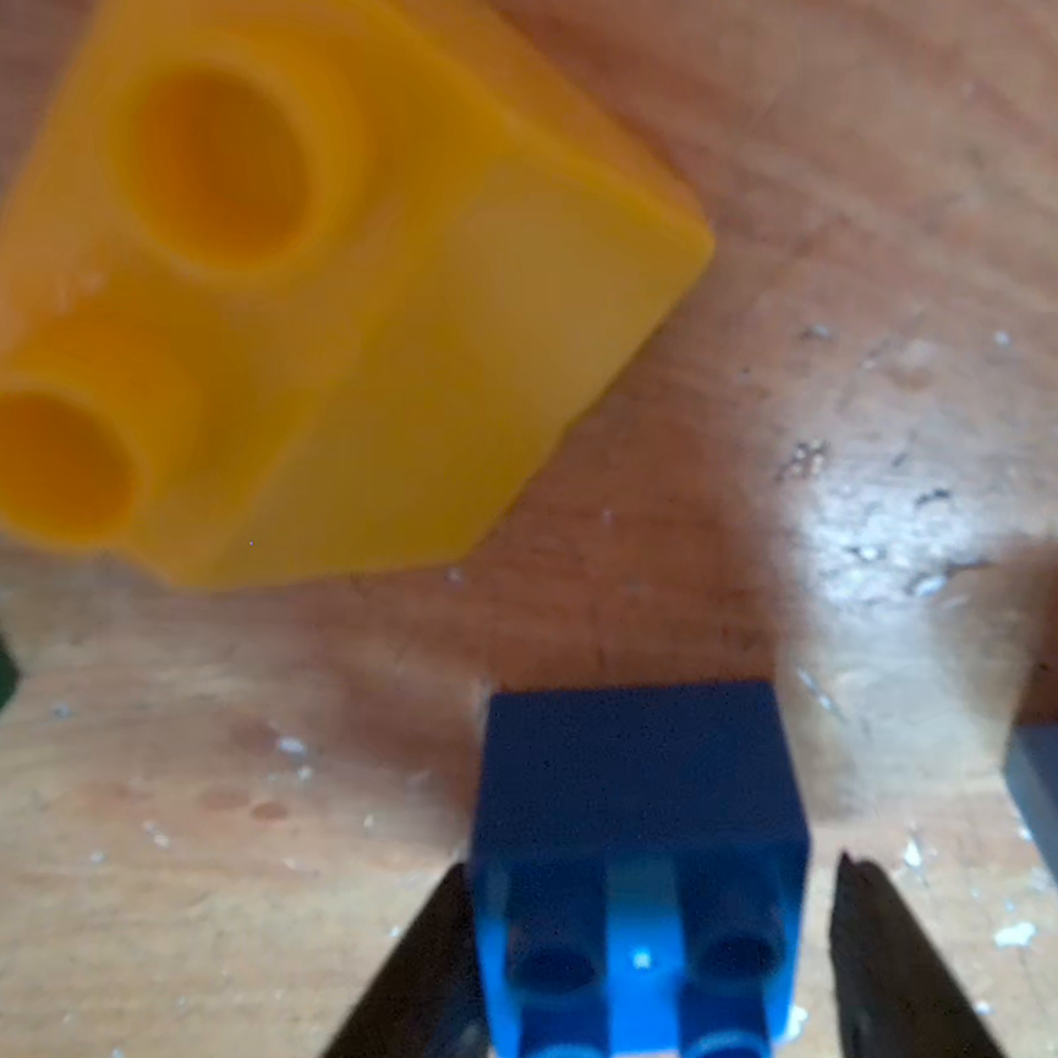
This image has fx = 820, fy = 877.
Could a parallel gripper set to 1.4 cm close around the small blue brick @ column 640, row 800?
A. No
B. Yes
A.
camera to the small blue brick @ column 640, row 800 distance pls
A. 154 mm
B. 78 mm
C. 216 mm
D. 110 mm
B.
